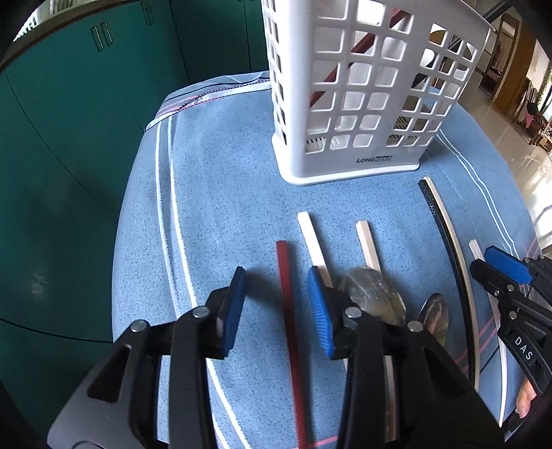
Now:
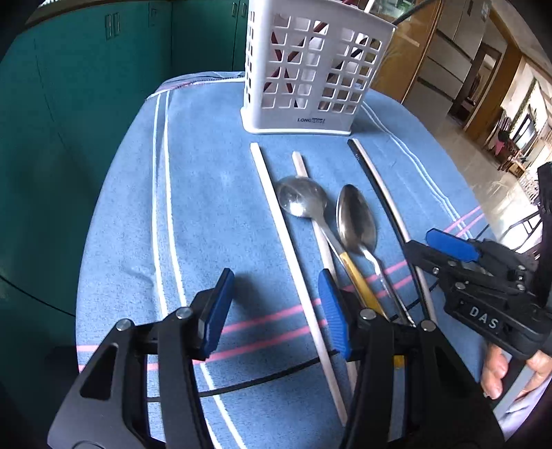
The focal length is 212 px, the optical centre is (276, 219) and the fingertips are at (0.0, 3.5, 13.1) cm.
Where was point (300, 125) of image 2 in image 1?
[359, 167]
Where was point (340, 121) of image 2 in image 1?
[411, 154]
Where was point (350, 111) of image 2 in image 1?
[424, 142]
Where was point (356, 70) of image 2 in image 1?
[441, 90]
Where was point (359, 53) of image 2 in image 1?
[449, 65]
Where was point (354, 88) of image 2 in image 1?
[435, 114]
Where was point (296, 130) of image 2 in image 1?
[355, 173]
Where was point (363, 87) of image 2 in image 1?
[445, 112]
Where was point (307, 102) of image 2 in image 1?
[372, 138]
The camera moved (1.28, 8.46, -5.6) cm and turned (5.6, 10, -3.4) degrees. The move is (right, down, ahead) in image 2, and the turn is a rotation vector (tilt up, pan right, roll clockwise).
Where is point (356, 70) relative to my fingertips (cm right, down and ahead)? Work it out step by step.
In image 1: (441, 90)
Lens distortion: too large to triangulate
Depth ≈ 16.7 cm
Right of the camera ≈ 8.2 cm
Down from the camera ≈ -15.2 cm
From the fingertips = (right, down, depth) - fingertips = (8.2, -15.2, 16.7) - (0.0, 3.5, 13.1) = (8.2, -18.7, 3.6) cm
Would closing now pinch that exact spot? no
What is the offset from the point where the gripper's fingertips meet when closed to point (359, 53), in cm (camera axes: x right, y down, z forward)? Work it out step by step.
In image 1: (449, 65)
Lens distortion: too large to triangulate
Depth ≈ 15.1 cm
Right of the camera ≈ 8.3 cm
Down from the camera ≈ -16.6 cm
From the fingertips = (right, down, depth) - fingertips = (8.3, -16.6, 15.1) - (0.0, 3.5, 13.1) = (8.3, -20.1, 2.0) cm
Would closing now pinch that exact spot? no
